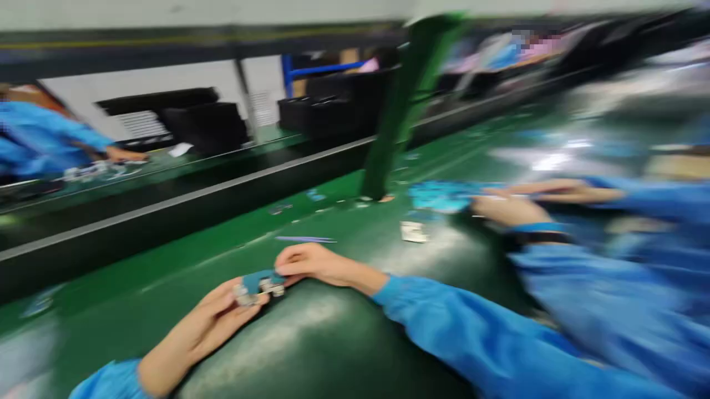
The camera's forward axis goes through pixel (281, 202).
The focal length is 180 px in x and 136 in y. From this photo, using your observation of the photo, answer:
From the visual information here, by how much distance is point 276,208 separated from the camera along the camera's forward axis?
48.9cm

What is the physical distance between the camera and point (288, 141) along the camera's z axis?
1.061 m

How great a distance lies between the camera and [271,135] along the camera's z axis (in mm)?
1153

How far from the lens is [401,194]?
493 mm

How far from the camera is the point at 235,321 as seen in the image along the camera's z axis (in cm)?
25.7

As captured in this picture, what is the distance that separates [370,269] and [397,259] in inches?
4.47

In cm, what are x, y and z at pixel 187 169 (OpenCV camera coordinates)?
(-46.9, -21.9, 87.7)

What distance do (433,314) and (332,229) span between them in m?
0.232

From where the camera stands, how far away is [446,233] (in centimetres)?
37.8

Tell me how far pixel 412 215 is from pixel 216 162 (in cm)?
84.4

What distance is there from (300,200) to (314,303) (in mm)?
316

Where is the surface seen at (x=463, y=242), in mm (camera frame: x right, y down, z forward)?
(373, 108, 361)

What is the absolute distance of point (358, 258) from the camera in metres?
0.356

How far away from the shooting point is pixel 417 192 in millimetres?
494

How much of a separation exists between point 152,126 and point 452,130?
247.8 centimetres

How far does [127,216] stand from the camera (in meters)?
0.598

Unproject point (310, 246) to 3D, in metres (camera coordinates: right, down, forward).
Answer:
(0.050, 0.099, 0.300)
